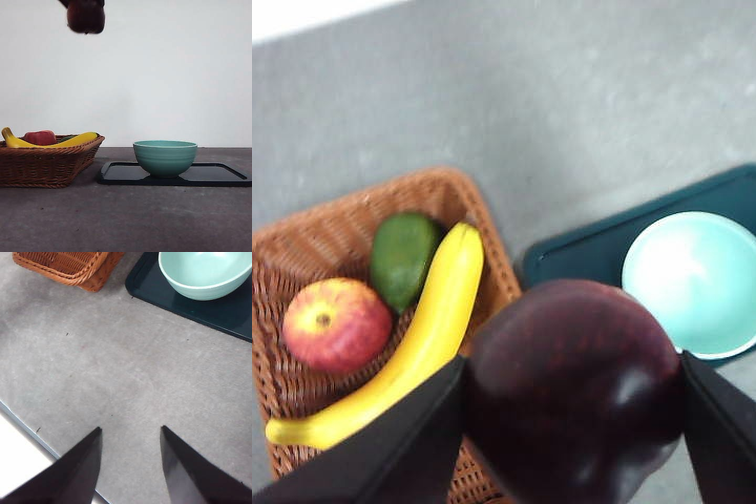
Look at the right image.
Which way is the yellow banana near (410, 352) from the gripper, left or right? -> left
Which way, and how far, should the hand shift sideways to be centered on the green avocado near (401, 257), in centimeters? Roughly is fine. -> That's 14 centimeters to the left.
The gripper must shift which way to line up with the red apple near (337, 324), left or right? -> Left.
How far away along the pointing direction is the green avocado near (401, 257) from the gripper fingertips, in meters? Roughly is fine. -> Still 0.24 meters.
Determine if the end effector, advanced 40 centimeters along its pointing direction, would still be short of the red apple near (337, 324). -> nope
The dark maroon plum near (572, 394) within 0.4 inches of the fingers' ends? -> nope
